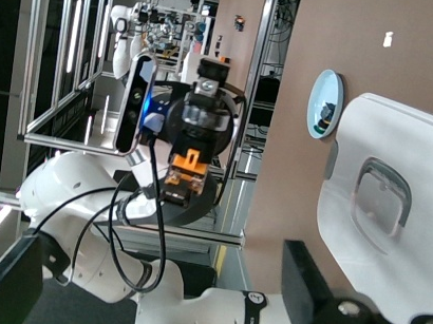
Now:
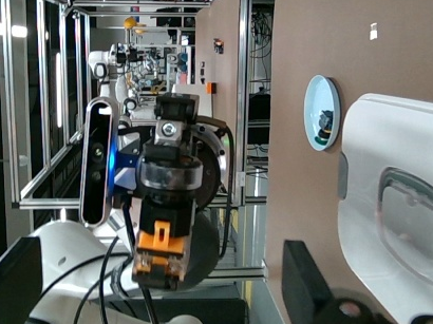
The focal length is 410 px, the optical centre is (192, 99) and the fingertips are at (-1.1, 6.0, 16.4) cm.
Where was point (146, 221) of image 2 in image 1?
[181, 147]
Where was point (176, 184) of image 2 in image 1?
[209, 124]
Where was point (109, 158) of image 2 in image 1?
[144, 102]
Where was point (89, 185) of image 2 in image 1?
[123, 121]
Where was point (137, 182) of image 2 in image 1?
[164, 125]
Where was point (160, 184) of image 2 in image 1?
[197, 122]
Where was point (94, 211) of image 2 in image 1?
[125, 142]
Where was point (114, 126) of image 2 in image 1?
[154, 77]
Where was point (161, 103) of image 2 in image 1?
[203, 65]
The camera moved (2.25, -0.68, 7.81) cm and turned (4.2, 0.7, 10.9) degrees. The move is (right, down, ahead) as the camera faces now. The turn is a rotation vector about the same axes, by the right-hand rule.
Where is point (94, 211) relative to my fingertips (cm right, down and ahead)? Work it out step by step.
In image 1: (125, 142)
Lens distortion: small
Corrected for the turn = (125, 142) rotated by (-4.2, -0.7, -10.9) degrees = (131, 185)
Disparity in x = 131 - 94 = 37 px
Pixels from centre = 131 - 192 = -61 px
Depth = (focal length * move right - pixels from centre * move ahead) / disparity = (410 * 2.25 - (-61) * 7.81) / 37 = (922.5 - (-476.41)) / 37 = 1398.91 / 37 = 37.8 cm
Right of the camera = (x - centre x) * depth / focal length = (94 - 192) * 37.8 / 410 = -9.0 cm
Down from the camera = (y - centre y) * depth / focal length = (211 - 99) * 37.8 / 410 = 10.3 cm
Offset = (right, down, depth) - fingertips = (-9.0, 10.3, 37.8) - (-1.1, 6.0, 16.4) = (-7.9, 4.3, 21.4) cm
Would the fingertips close on that exact spot? no
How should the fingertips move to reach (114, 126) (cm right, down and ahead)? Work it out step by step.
In image 1: (154, 77)
Lens distortion: small
Corrected for the turn = (154, 77) rotated by (-4.2, -0.7, -10.9) degrees = (148, 115)
Disparity in x = 148 - 114 = 34 px
Pixels from centre = 148 - 192 = -44 px
Depth = (focal length * move right - pixels from centre * move ahead) / disparity = (410 * 2.25 - (-44) * 7.81) / 34 = (922.5 - (-343.64)) / 34 = 1266.14 / 34 = 37.2 cm
Right of the camera = (x - centre x) * depth / focal length = (114 - 192) * 37.2 / 410 = -7.1 cm
Down from the camera = (y - centre y) * depth / focal length = (126 - 99) * 37.2 / 410 = 2.4 cm
Offset = (right, down, depth) - fingertips = (-7.1, 2.4, 37.2) - (-1.1, 6.0, 16.4) = (-6.0, -3.6, 20.8) cm
Would the fingertips close on that exact spot? no
